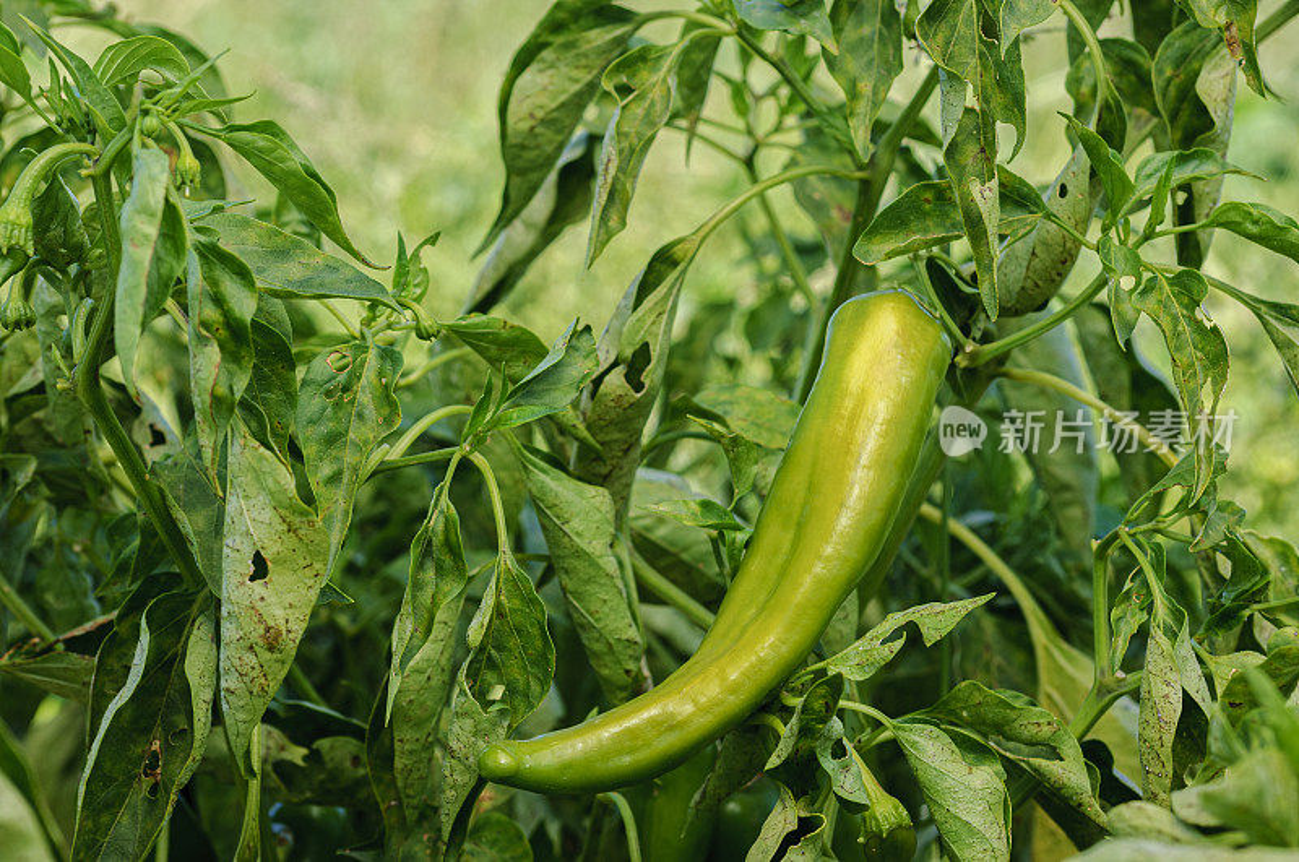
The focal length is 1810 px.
<question>Please work out how wide the green chili pepper at (x=776, y=564) is. Use millimeters.</question>
<answer>27 millimetres</answer>
<question>Depth estimate for the green chili pepper at (x=776, y=564), please. Use millimeters.</question>
<answer>479 millimetres</answer>
